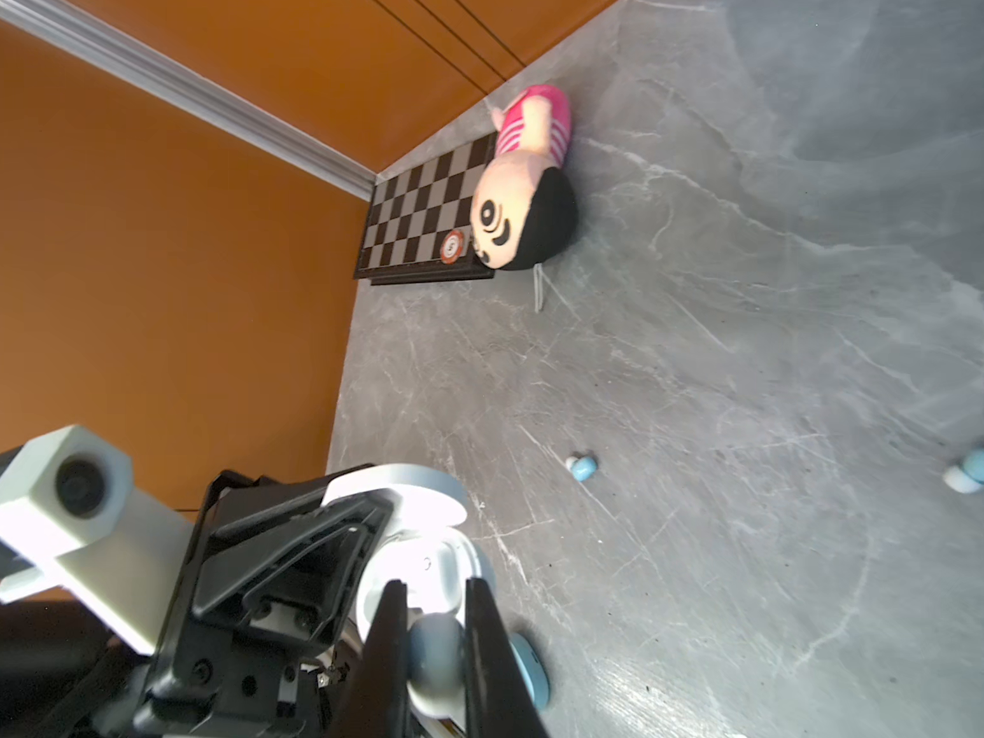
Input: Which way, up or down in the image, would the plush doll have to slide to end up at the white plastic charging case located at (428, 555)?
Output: down
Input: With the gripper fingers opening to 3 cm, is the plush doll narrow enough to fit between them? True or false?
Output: false
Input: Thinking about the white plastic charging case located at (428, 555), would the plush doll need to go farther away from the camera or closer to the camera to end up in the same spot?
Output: closer
